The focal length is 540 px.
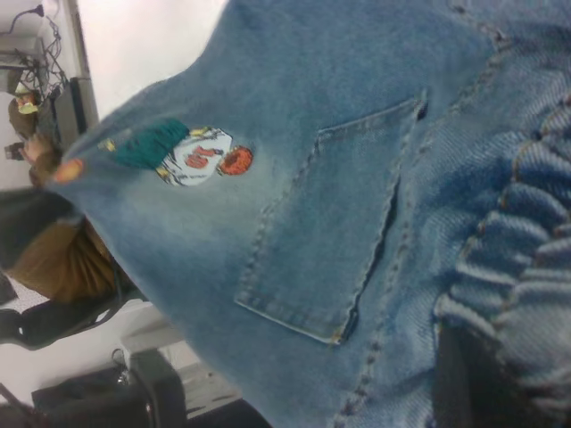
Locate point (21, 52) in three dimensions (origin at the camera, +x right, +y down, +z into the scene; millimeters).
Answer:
(-1096, -709, 2324)

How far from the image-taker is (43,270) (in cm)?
219.9

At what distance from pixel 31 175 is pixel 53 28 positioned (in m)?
0.93

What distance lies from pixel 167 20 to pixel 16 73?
223.4 cm

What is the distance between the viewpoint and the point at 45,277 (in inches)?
87.33

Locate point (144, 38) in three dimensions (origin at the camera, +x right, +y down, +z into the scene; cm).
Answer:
(-15.2, -20.1, 61.0)

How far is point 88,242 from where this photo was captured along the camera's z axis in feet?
7.46

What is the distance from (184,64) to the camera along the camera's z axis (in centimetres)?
52.3

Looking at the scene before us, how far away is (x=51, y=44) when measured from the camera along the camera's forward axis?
6.336 feet

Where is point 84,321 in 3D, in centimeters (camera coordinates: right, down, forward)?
(-85.9, 45.1, 239.8)

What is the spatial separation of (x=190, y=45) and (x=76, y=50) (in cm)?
134.3

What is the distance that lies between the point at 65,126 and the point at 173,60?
142.7 cm

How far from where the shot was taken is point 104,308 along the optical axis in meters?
2.38

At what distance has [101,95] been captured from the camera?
85.7cm

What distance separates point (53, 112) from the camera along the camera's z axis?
2064 mm

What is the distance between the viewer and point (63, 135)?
1884 mm
